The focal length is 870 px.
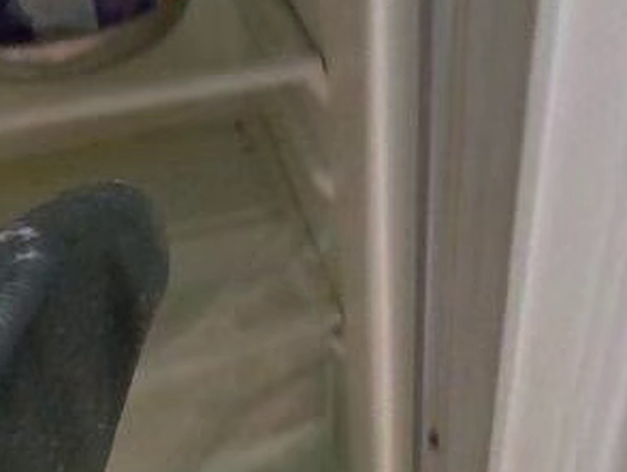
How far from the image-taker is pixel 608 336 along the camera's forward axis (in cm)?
27.5

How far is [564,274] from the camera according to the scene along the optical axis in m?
0.29

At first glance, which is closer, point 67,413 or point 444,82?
point 67,413

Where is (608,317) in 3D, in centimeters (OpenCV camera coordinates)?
(9.3, 2.5, 27.2)

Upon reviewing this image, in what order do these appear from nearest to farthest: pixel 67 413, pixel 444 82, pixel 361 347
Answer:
pixel 67 413 < pixel 444 82 < pixel 361 347

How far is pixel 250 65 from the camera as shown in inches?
17.61

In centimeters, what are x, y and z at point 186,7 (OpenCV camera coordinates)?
(-6.7, -12.1, 45.8)

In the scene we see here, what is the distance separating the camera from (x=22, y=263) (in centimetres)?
7.3

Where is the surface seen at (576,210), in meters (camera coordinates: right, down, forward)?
(0.082, -0.008, 0.266)

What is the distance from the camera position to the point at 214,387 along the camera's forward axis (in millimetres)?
588

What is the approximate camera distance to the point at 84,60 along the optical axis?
0.43 meters

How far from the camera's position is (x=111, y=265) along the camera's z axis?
86 mm

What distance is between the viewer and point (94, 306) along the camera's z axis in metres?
0.08

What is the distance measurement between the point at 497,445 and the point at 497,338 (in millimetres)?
54

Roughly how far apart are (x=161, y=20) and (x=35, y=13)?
2.46 inches

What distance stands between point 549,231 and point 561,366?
5.4 centimetres

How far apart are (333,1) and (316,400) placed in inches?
12.83

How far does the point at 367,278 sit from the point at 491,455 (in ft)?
0.35

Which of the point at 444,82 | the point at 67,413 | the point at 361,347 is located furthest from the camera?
the point at 361,347

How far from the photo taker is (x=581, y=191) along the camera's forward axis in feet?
0.85

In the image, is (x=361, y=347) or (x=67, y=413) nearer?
(x=67, y=413)
